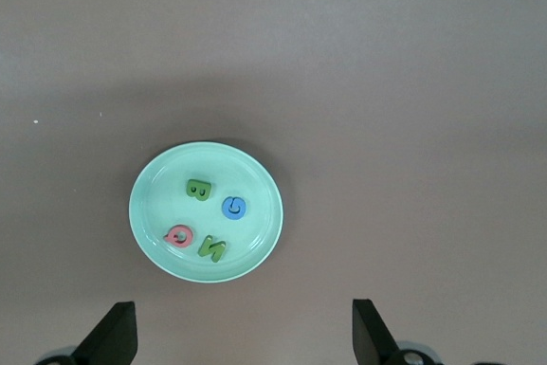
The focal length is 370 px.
Input: What's the approach distance from the fingertips to the plate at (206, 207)?
[A] 138.4 centimetres
[B] 53.3 centimetres
[C] 85.9 centimetres
[D] 33.0 centimetres
Output: D
Input: Relative to where the hand is now, is the plate left or right?
[A] right
[B] left
Output: B
